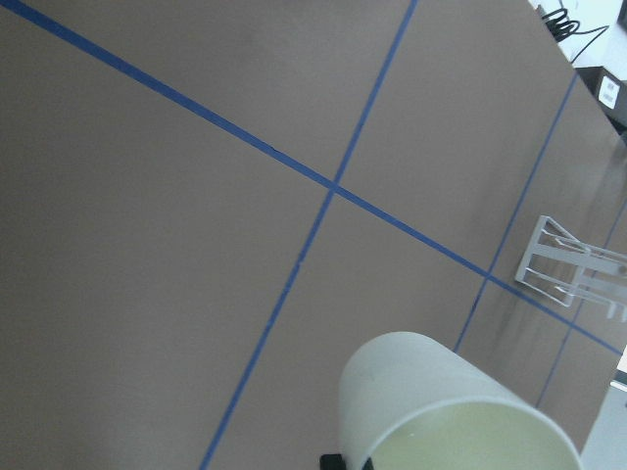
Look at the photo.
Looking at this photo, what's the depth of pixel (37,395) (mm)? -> I'd estimate 419 mm.
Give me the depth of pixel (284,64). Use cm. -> 48.9 cm from the camera.
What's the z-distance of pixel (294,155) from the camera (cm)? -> Around 52.1 cm.
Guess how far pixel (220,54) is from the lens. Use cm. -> Roughly 44.8 cm from the viewpoint.
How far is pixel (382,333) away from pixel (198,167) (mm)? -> About 374 mm.
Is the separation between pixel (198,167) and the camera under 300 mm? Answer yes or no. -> no
